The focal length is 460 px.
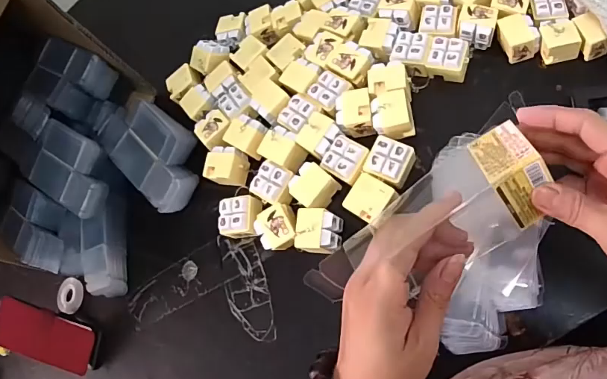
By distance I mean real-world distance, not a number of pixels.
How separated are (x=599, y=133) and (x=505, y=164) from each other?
60mm

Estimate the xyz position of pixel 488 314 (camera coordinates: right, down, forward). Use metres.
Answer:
(0.176, 0.120, 0.402)

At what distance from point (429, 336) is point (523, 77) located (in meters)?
0.395

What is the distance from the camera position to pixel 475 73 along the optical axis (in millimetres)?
524

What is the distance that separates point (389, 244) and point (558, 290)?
0.270 meters

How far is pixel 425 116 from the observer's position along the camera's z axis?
1.732 feet

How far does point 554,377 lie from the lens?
9.02 inches

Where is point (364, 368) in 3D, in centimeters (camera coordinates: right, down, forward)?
(3.4, 10.8, 26.0)

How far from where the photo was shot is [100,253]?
2.082ft

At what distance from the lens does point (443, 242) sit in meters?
0.270

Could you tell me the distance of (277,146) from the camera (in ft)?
1.781

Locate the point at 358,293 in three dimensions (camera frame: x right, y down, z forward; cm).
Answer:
(3.3, 6.2, 26.9)

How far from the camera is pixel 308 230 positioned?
0.496 m

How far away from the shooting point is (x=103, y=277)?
608 mm

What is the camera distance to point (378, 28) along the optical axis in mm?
538

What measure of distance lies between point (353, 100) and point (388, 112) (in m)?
0.048
